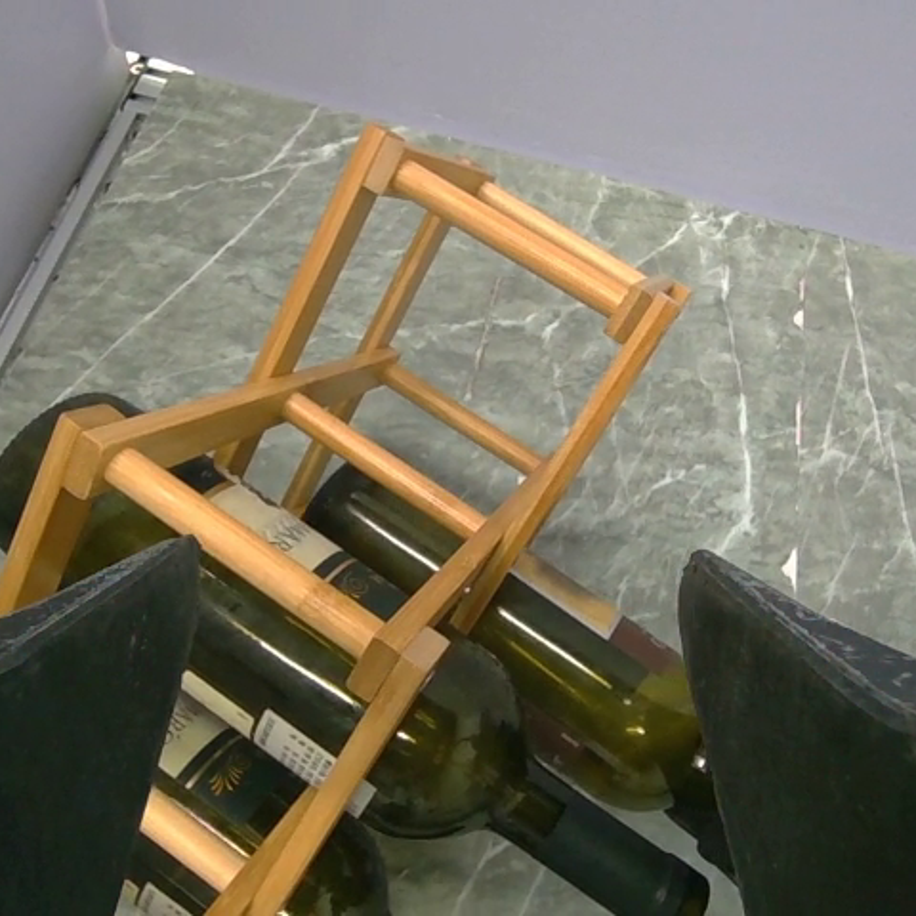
- Which way, right or left, should the light wooden wine rack at (111,449) be pushed, as seen from the camera, to bring it to the middle of the picture?
Options: right | left
- right
- A card covers exactly one half of the image, left or right. Which half must it be if the part of the light wooden wine rack at (111,449) is showing?
Options: right | left
- right
